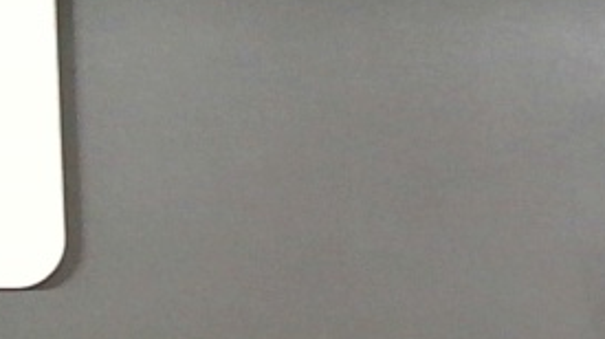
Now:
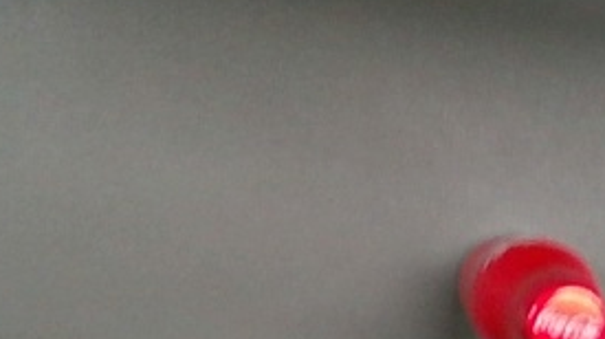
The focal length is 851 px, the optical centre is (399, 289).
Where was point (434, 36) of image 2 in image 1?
out of view
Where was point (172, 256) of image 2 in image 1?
[568, 99]
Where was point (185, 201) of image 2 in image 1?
[572, 55]
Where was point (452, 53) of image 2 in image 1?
out of view
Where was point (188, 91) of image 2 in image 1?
out of view
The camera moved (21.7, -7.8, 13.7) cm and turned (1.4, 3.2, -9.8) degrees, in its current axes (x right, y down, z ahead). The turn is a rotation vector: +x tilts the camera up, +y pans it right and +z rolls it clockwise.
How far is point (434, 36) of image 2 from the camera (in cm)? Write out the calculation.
In image 1: out of view, so can't triangulate
Depth ≈ 42.9 cm
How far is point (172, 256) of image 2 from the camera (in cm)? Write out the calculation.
In image 1: (568, 99)
Lens distortion: small
Without the rotation = (568, 99) rotated by (-1.4, -3.2, 9.8) degrees = (546, 149)
Disparity in x = 546 - 172 = 374 px
Pixels from centre = 546 - 399 = 147 px
Depth = (focal length · move right - pixels from centre · move ahead) / disparity = (851 · 21.7 - 147 · 13.7) / 374 = (18466.7 - 2013.9) / 374 = 16452.8 / 374 = 44.0 cm
